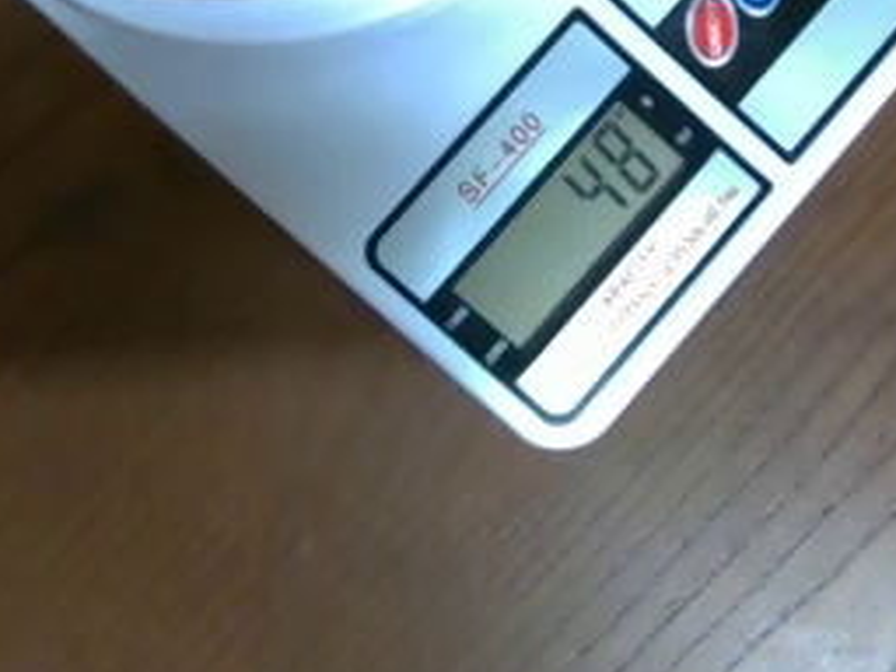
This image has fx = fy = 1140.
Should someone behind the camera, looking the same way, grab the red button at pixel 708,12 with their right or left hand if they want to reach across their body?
left
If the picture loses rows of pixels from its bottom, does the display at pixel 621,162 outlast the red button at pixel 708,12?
no
